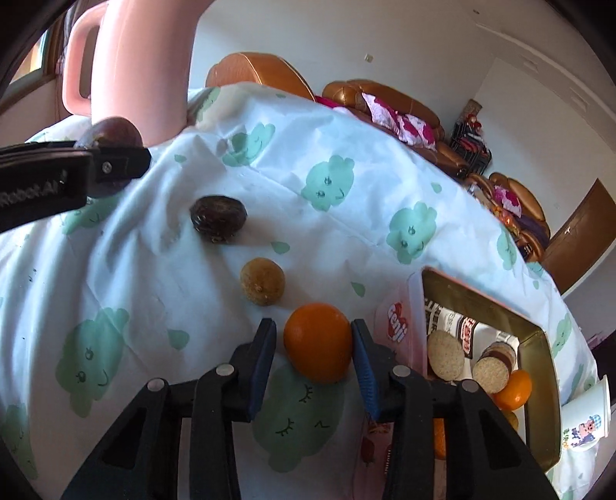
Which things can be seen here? An orange fruit, a small tan ball, a dark wrinkled item, an open box with things in it, a pink jug, a white patterned cup, black grippers and brown sofas.
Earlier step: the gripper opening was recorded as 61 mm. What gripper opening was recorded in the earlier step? 61 mm
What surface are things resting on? A table with a pale patterned cloth
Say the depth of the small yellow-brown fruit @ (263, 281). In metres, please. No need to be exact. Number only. 0.13
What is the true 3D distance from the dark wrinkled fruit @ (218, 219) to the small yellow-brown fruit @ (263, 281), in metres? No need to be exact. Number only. 0.05
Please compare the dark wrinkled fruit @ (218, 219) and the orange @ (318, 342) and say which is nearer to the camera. orange
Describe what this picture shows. A black gripper has its jaws on either side of an orange fruit on a cloth-covered table, with other small round items, an open box and a second gripper nearby.
